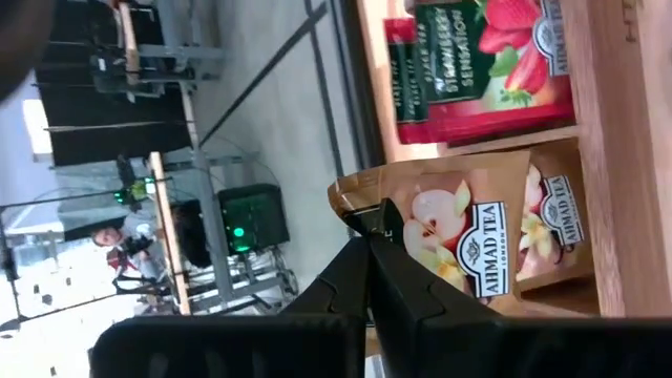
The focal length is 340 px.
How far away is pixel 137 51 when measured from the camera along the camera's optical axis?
2717mm

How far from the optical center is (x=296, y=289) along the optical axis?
102.03 inches

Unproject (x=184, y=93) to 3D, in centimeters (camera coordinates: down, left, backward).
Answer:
(-106.8, 166.7, -367.2)

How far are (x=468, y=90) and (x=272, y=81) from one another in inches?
91.18

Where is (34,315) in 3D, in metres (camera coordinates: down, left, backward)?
(1.003, 2.474, -2.743)

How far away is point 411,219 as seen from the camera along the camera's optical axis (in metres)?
0.11

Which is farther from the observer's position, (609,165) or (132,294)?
(132,294)

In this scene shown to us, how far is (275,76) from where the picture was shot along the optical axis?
2239 millimetres

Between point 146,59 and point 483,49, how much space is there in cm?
347.6

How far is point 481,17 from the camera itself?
12.7cm

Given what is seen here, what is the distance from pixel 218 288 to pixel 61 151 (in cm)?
216.2

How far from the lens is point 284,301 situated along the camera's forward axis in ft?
9.17

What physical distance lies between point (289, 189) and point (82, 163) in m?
2.32

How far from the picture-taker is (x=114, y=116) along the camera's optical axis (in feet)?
11.06

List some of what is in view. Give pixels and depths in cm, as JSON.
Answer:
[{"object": "beige foil tea packet", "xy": [461, 236], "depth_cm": 10.9}]

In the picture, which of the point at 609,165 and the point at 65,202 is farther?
the point at 65,202

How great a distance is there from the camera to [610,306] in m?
0.13

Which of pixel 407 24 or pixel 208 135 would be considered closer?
pixel 407 24
